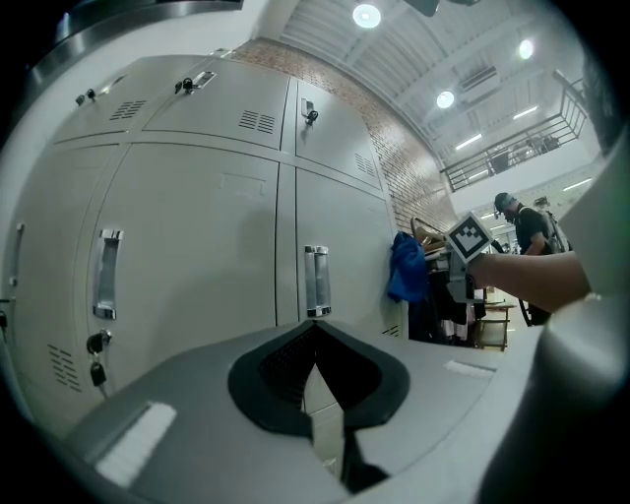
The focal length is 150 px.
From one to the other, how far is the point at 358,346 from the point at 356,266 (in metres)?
0.209

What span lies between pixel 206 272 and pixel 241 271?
1.68 inches

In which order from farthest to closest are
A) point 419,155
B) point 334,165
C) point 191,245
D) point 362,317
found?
point 419,155 → point 334,165 → point 362,317 → point 191,245

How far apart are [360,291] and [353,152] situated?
36.8cm

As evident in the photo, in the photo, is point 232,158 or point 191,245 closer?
point 191,245

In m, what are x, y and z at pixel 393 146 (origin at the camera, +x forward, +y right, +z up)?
(2.172, 1.391, 1.882)

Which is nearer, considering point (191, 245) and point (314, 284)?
point (191, 245)

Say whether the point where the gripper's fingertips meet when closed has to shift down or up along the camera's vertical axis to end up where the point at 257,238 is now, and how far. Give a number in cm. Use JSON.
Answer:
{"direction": "up", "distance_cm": 6.9}

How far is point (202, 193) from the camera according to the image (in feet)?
0.538

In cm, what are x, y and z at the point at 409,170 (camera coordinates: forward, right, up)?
(221.2, 168.3, 143.0)

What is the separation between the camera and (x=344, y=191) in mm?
299

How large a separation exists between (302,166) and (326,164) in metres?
0.064

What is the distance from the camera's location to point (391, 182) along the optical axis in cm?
176.9

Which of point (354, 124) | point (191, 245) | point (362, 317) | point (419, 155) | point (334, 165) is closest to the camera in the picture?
point (191, 245)

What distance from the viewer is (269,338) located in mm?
77

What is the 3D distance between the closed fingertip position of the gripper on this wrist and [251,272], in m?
0.115

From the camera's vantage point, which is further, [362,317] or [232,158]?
[362,317]

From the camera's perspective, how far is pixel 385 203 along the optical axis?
0.378 metres

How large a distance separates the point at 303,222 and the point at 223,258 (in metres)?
0.127

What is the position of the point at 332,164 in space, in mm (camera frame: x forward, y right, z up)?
(303, 36, 191)

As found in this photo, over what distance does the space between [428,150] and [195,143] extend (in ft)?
19.394

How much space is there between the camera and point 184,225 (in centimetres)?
14.7

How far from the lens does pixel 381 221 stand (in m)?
0.343

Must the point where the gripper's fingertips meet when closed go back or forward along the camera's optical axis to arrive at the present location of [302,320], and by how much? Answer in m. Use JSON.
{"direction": "forward", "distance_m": 0.087}

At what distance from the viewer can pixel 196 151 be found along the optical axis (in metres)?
0.166

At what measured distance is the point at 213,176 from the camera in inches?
6.89

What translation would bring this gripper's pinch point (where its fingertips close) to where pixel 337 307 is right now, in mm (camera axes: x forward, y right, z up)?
(118, 26, -38)
